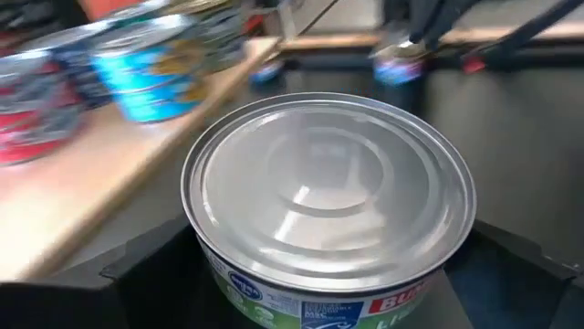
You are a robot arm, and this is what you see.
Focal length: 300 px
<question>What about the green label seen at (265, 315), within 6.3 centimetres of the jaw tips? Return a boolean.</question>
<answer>true</answer>
